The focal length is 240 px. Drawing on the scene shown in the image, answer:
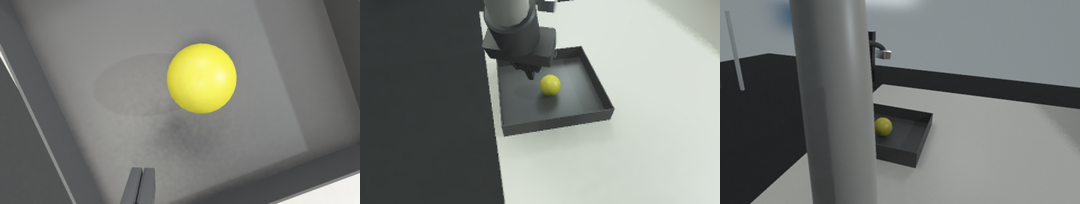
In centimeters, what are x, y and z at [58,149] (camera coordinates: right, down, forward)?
(-10.4, 4.0, 20.7)

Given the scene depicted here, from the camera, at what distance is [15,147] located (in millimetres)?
1067

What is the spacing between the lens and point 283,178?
226 millimetres

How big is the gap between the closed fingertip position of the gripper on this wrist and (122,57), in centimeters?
13.1

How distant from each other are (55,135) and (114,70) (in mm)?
77

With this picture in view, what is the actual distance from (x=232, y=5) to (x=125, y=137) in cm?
15.8

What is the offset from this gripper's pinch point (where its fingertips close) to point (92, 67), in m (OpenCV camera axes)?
(-0.063, -0.075, 0.096)

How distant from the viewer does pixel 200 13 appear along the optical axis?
0.223 metres

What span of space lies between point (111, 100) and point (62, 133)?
5.2 centimetres

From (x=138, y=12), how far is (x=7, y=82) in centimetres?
106.7

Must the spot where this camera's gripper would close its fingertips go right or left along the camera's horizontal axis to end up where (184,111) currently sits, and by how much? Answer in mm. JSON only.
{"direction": "right", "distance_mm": 24}

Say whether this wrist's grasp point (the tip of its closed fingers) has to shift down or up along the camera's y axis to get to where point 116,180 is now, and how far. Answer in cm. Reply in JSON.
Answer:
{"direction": "down", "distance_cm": 3.6}

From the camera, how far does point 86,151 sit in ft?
0.786

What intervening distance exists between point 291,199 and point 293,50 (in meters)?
0.147

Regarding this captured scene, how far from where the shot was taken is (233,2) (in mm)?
221

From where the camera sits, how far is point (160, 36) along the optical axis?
226 mm

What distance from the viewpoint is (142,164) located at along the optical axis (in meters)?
0.240

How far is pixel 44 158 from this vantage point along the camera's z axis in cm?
107.0

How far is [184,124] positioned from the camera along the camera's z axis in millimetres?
235

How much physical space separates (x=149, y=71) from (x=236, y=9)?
0.098m

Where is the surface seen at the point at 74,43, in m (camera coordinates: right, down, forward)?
(-0.099, -0.055, 0.228)

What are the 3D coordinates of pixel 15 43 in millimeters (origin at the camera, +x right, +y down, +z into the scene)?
(-140, -49, 207)
